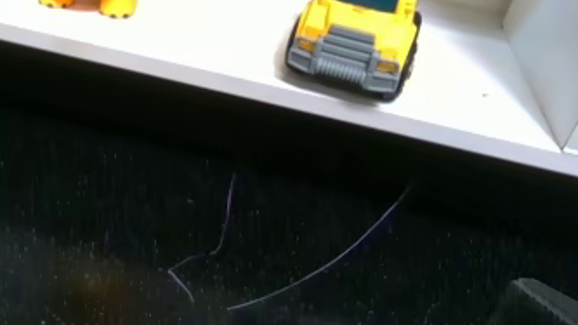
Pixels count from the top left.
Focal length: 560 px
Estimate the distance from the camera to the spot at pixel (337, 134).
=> About 44 centimetres
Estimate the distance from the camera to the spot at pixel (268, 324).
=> About 29 centimetres
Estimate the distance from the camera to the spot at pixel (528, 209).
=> About 41 centimetres
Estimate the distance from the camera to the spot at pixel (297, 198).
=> About 37 centimetres
